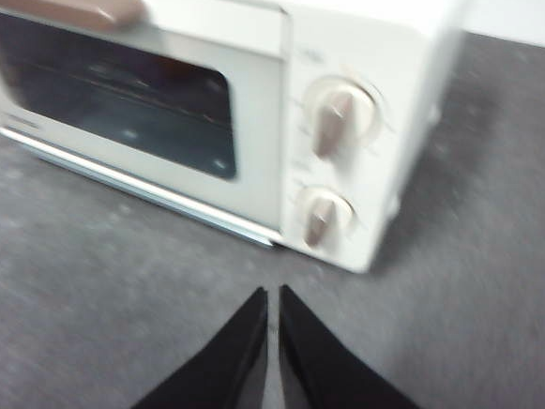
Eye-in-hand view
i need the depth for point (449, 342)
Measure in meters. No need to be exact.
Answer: 0.29 meters.
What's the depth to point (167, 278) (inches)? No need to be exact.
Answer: 13 inches.
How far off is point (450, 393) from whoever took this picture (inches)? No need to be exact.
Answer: 10 inches.
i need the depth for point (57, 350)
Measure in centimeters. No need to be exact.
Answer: 28 centimeters.
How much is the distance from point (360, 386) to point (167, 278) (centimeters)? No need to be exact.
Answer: 27 centimeters.
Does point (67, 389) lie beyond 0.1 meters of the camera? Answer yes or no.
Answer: Yes.
